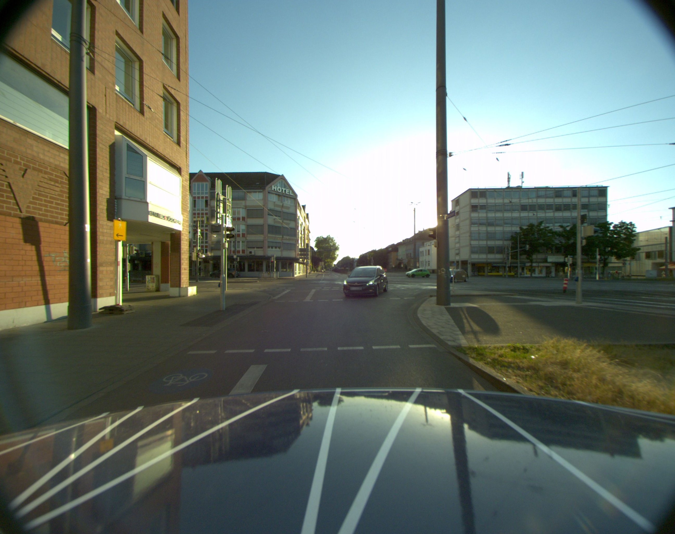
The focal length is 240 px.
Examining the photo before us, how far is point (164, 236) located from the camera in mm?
12225

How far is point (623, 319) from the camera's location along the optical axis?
715cm

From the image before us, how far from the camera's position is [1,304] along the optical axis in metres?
5.38

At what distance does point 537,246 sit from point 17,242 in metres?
63.0

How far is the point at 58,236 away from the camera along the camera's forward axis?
6528 millimetres

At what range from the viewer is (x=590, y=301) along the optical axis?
1103 centimetres

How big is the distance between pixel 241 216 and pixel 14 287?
40.4 m

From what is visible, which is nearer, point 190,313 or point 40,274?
point 40,274

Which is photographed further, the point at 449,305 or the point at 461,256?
the point at 461,256

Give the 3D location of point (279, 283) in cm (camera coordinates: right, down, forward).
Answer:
(-606, 140, 2428)

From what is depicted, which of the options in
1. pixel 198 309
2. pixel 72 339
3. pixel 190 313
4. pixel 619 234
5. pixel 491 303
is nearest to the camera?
pixel 72 339

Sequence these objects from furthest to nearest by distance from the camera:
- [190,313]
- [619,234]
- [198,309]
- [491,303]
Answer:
[619,234], [491,303], [198,309], [190,313]

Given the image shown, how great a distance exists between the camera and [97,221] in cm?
763

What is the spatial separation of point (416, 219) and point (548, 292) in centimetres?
3259

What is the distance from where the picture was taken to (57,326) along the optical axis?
252 inches

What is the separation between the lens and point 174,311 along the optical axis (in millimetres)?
8795

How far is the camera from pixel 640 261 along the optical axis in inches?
2461

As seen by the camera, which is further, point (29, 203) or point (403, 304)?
point (403, 304)

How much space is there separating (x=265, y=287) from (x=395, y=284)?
11693 mm

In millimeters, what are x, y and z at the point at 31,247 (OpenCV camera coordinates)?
(-7671, -560, 5910)

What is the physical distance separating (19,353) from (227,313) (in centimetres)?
481

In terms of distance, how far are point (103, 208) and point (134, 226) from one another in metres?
1.43

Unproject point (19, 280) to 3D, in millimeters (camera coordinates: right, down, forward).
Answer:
(-7661, 249, 5684)
